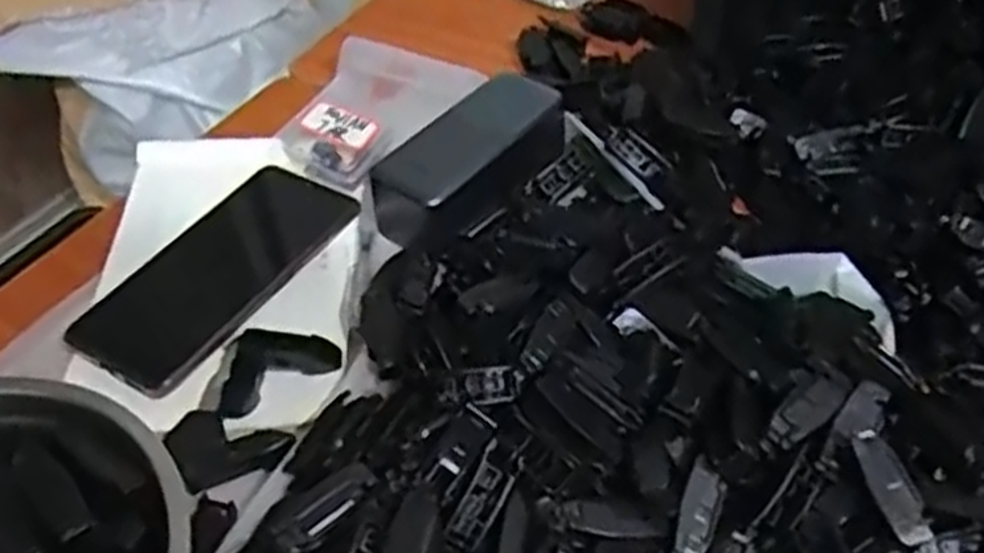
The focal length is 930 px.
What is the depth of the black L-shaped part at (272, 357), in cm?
48.4
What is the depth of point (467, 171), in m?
0.536
